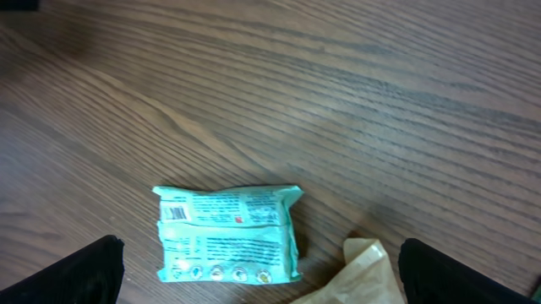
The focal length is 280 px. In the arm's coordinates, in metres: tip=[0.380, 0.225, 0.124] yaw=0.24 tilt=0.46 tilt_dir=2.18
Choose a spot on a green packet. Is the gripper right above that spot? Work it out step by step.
Green packet: pixel (226, 227)
Spot straight below the gripper: (294, 197)
Error right in the image ≈ -0.053 m
Error up in the image ≈ -0.025 m
Image right, in the arm's axes = (cos(yaw), sin(yaw)) = (cos(0.24), sin(0.24)) = (0.971, 0.238)
Image up, in the arm's axes = (-sin(yaw), cos(yaw)) = (-0.238, 0.971)
Move = error right × image right + error up × image up = -0.053 × (0.971, 0.238) + (-0.025) × (-0.238, 0.971) = (-0.046, -0.037) m
New position = tip + move = (0.380, 0.225) + (-0.046, -0.037) = (0.334, 0.188) m
Distance to move = √((-0.046)² + (-0.037)²) = 0.059 m
Lined up (within 0.02 m)? 0.059 ≥ 0.02, so no
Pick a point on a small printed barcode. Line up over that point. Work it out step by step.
Small printed barcode: pixel (175, 214)
Spot straight below the gripper: (294, 197)
Error right in the image ≈ -0.097 m
Error up in the image ≈ -0.019 m
Image right, in the arm's axes = (cos(yaw), sin(yaw)) = (cos(0.24), sin(0.24)) = (0.971, 0.238)
Image up, in the arm's axes = (-sin(yaw), cos(yaw)) = (-0.238, 0.971)
Move = error right × image right + error up × image up = -0.097 × (0.971, 0.238) + (-0.019) × (-0.238, 0.971) = (-0.090, -0.042) m
New position = tip + move = (0.380, 0.225) + (-0.090, -0.042) = (0.290, 0.183) m
Distance to move = √((-0.090)² + (-0.042)²) = 0.099 m
Lined up before the move (within 0.02 m)? 0.099 ≥ 0.02, so no
